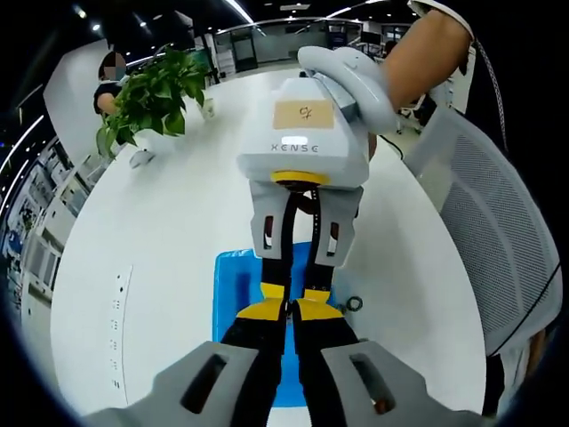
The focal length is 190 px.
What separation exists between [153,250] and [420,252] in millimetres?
442

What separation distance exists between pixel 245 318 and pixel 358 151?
0.303ft

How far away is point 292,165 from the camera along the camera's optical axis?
0.254 feet

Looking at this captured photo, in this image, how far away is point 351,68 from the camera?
65 mm

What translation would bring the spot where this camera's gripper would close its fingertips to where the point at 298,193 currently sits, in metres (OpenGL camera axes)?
(0.005, 0.075, -0.034)

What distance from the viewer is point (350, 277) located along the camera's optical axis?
21.7 centimetres

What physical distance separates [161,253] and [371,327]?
0.339m

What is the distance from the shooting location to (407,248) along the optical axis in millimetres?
228

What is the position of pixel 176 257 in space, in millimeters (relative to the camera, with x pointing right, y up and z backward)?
(-182, -70, -263)

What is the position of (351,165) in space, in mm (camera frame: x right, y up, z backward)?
(27, 21, -74)

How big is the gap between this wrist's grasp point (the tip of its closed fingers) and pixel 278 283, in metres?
0.033

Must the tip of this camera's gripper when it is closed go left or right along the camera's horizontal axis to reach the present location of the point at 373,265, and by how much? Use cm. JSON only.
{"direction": "right", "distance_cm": 10.9}

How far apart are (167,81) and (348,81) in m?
0.463

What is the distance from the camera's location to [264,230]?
14.9 cm

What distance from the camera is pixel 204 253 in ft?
0.862

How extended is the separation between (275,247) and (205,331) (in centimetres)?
16.0

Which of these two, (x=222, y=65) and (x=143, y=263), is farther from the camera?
(x=222, y=65)

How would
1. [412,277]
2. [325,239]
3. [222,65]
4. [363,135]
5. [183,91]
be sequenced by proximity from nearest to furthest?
1. [363,135]
2. [325,239]
3. [412,277]
4. [183,91]
5. [222,65]

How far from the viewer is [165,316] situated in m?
0.200

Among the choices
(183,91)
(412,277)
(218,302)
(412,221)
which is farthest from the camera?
(183,91)

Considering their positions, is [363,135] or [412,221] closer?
[363,135]

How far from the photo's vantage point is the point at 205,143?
48.8 cm

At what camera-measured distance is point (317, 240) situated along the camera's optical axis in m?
0.142

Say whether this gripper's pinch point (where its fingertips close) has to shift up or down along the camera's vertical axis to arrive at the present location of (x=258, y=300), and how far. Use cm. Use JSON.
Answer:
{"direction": "down", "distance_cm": 4.7}

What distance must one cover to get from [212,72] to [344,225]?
1.844 m

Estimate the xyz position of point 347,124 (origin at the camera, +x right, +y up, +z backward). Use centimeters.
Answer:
(2.6, 4.0, -7.3)

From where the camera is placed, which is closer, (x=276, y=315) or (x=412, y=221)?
(x=276, y=315)
